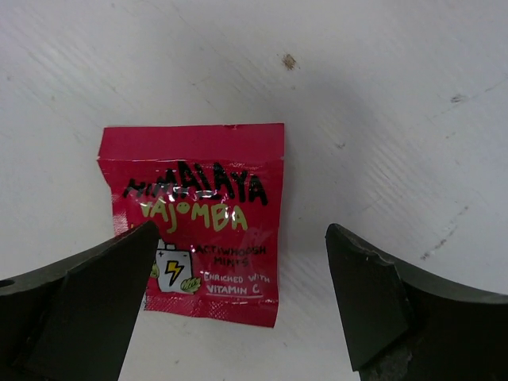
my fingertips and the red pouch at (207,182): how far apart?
Approx. 2.8 centimeters
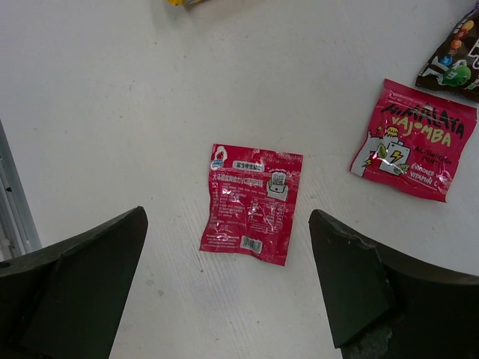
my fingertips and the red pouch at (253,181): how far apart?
Approx. 14.2 centimeters
